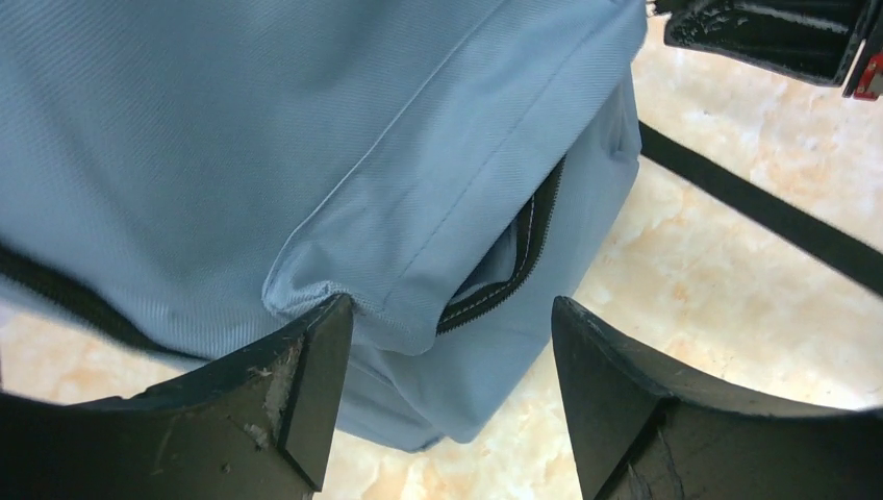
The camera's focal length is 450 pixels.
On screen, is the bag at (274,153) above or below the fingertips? The bag at (274,153) appears above the fingertips in the photo.
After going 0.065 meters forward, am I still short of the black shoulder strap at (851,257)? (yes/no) Yes
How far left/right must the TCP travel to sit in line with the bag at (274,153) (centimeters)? Looks like 6.1 centimeters left.
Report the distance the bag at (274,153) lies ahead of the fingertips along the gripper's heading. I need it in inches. Around 1.7 inches forward.
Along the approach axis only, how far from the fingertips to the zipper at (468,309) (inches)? Roughly 1.0 inches.
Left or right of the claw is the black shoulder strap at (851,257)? I'm going with right.
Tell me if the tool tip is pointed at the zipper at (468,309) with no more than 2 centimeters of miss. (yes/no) No
